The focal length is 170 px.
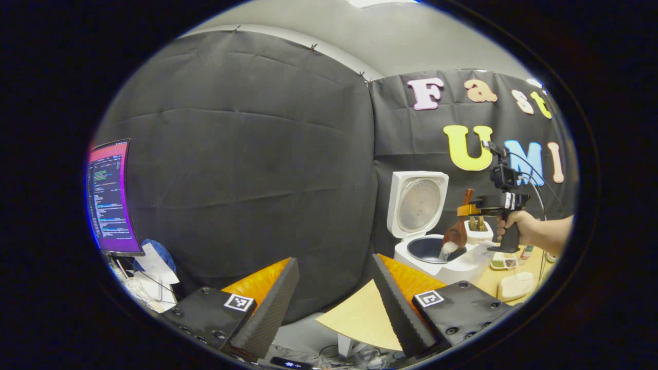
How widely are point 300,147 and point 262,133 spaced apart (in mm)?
210

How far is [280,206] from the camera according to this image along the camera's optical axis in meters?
0.738

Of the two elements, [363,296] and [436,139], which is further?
[436,139]

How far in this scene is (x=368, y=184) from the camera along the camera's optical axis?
113.4 cm

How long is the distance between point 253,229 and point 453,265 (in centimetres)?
75.2

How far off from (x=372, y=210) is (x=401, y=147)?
557mm

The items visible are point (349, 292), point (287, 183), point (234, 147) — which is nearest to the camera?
point (234, 147)

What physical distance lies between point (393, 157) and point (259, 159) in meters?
0.851

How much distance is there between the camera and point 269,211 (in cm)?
69.9

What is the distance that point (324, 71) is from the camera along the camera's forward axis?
85.2cm

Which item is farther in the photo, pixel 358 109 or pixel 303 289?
pixel 358 109

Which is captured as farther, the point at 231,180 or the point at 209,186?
the point at 231,180

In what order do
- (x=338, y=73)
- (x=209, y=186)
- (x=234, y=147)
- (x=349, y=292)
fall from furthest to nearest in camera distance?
(x=349, y=292), (x=338, y=73), (x=234, y=147), (x=209, y=186)

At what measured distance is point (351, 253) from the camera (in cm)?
106.1

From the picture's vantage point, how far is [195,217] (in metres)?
0.483

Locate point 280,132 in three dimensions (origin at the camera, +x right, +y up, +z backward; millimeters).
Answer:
(-234, 291, -710)

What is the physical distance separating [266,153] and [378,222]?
2.979 feet

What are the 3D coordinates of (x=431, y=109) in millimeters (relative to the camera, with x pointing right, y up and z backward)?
(696, 613, -856)

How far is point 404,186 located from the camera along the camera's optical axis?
0.465 m

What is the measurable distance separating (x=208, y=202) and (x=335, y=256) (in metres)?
0.817

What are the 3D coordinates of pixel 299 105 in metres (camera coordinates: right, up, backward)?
(-0.165, 0.493, -0.763)

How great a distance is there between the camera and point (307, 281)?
0.829 meters

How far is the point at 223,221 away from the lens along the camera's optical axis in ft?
1.853
